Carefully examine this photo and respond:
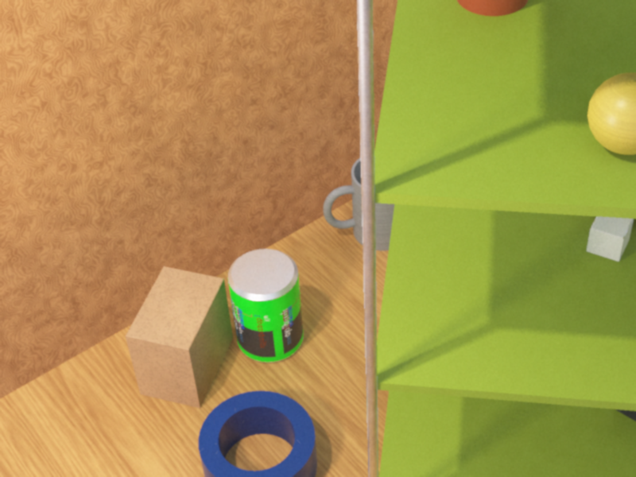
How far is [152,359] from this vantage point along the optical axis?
3.827 ft

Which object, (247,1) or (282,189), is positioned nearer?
(247,1)

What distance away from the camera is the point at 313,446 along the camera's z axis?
1.107 m

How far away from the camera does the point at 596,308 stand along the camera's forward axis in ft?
3.228

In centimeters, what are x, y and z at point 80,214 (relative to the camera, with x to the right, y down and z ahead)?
(-28.9, -3.0, 138.0)

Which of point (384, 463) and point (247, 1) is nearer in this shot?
point (384, 463)

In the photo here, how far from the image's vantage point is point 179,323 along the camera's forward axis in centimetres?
115.9

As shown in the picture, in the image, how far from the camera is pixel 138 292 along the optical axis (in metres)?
1.527

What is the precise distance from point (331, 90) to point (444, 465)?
0.602 meters

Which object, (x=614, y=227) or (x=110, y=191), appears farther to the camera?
(x=110, y=191)

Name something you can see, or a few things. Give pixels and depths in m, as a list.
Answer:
- block [609,237]: 1.007 m
- box [180,336]: 1.146 m

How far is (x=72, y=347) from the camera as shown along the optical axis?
4.941 feet

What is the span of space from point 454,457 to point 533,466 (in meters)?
0.078

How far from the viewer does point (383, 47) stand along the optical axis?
155.7cm

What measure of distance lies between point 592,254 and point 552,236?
0.041m

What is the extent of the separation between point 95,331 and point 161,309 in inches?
14.69

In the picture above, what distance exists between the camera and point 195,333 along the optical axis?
114.9 centimetres

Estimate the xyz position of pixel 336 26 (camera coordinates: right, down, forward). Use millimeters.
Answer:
(24, -276, 1476)
